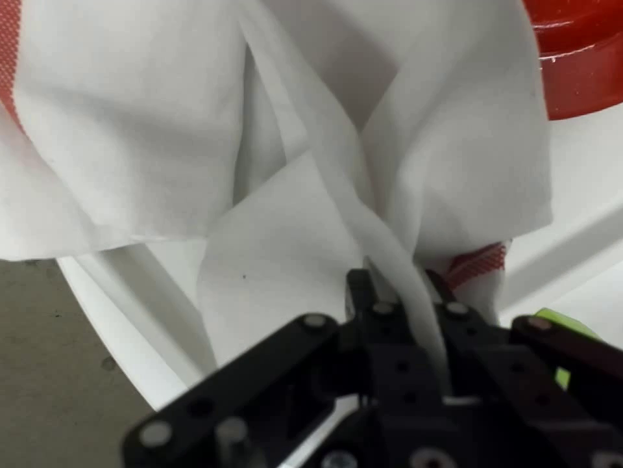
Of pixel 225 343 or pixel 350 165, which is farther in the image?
pixel 225 343

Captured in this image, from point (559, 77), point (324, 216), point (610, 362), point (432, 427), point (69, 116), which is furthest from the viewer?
point (559, 77)

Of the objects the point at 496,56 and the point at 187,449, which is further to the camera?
the point at 496,56

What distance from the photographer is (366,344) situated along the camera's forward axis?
114 mm

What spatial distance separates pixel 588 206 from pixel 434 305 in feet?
0.730

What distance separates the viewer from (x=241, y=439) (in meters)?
0.085

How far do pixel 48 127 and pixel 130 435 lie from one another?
0.169 m

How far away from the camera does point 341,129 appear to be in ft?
0.560

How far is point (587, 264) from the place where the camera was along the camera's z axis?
0.294 m

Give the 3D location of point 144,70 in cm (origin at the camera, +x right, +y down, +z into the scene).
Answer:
(-7.3, -7.1, 20.7)

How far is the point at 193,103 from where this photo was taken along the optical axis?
0.713 ft

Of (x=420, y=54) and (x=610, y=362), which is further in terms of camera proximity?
(x=420, y=54)

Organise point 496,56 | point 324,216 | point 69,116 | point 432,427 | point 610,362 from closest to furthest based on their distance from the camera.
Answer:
point 432,427
point 610,362
point 496,56
point 324,216
point 69,116

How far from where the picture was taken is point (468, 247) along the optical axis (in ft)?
0.550

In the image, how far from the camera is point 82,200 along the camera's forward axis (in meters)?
0.217

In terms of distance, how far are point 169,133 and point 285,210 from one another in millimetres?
75

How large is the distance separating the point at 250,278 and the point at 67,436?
126.8cm

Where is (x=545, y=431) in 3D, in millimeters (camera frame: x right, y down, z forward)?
(39, 33, 80)

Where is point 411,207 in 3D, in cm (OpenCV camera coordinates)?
(3.2, -0.9, 15.4)

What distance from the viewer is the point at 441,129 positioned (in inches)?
6.24

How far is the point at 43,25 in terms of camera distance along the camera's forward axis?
0.626 feet

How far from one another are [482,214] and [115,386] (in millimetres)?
1206

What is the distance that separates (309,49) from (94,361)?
1111 millimetres
